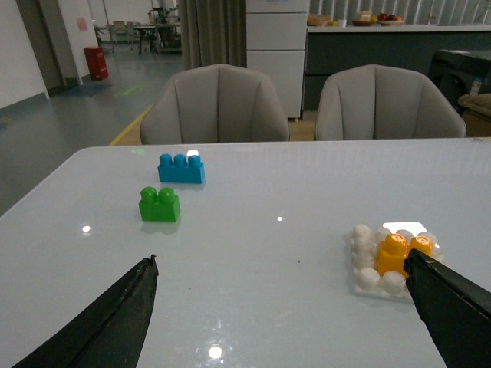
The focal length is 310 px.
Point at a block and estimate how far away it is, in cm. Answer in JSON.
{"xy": [181, 170], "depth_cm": 66.2}
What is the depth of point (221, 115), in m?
1.072
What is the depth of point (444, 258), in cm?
45.1
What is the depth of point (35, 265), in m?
0.467
